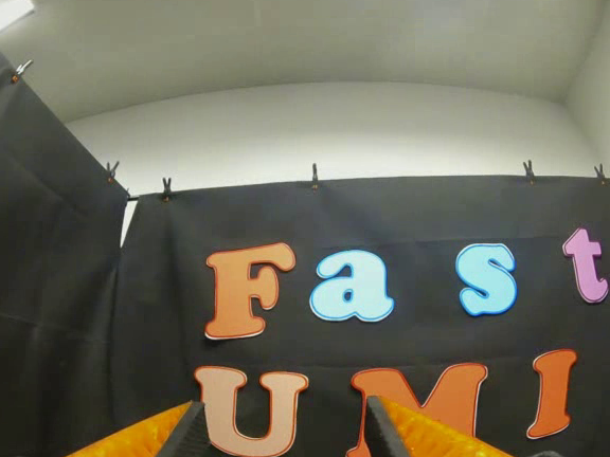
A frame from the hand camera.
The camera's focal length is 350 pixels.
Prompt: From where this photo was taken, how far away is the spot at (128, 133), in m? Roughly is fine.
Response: roughly 2.33 m

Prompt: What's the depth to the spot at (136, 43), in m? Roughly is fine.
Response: roughly 1.92 m

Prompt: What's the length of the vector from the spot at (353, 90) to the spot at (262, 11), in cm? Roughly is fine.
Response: roughly 93 cm

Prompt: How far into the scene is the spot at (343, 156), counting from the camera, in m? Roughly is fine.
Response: roughly 1.98 m

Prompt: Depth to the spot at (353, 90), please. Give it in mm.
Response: roughly 2297 mm

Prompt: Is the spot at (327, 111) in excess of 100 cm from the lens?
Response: yes

